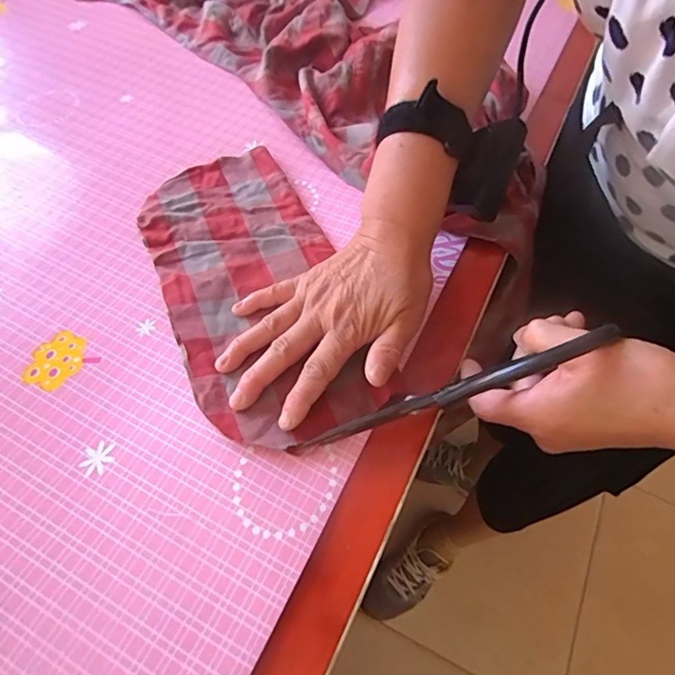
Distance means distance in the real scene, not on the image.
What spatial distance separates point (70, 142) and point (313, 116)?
0.234 metres

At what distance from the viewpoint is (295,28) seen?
52.9 centimetres

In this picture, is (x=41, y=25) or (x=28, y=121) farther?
(x=41, y=25)

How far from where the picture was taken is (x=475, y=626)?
0.941 m

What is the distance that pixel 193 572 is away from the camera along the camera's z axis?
0.890 feet

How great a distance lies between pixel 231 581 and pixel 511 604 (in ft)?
2.922

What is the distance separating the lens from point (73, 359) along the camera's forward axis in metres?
0.338

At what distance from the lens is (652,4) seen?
8.85 inches

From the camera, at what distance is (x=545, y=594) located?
0.967 meters

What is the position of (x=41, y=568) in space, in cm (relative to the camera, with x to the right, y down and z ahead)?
(-16.8, 13.1, 26.5)

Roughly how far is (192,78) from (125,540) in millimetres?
478

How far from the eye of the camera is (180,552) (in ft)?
0.907

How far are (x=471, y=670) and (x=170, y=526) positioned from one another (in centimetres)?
87.1

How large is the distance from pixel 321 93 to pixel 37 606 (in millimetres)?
485

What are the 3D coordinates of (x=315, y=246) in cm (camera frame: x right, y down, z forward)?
(-1.9, -7.5, 39.8)

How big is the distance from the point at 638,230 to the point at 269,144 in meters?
0.339

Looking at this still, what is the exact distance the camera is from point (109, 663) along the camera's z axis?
9.59 inches

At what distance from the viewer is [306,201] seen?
436 mm

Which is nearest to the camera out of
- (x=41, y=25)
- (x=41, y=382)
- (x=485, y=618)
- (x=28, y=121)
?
(x=41, y=382)

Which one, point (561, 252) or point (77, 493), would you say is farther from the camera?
point (561, 252)

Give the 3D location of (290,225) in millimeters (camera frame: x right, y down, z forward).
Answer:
(-40, -94, 408)

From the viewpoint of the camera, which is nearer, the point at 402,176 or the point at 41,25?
the point at 402,176

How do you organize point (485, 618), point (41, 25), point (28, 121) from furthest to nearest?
point (485, 618)
point (41, 25)
point (28, 121)
